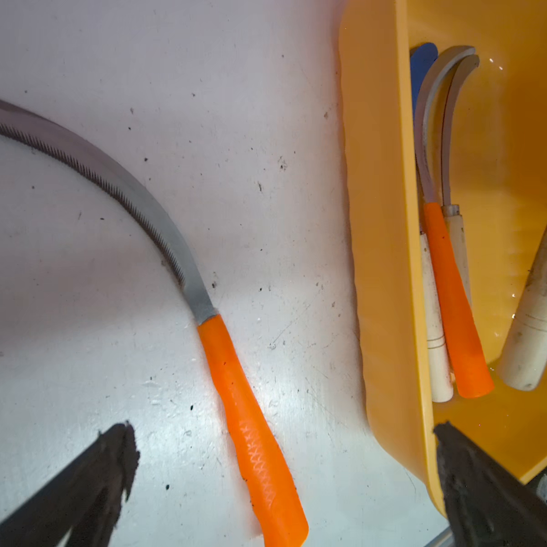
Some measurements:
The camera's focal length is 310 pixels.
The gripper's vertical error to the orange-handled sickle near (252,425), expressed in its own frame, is 2.7 in down.
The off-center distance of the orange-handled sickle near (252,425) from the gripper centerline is 0.6 in to the left.
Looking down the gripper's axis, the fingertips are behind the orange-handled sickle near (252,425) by 2.3 in.
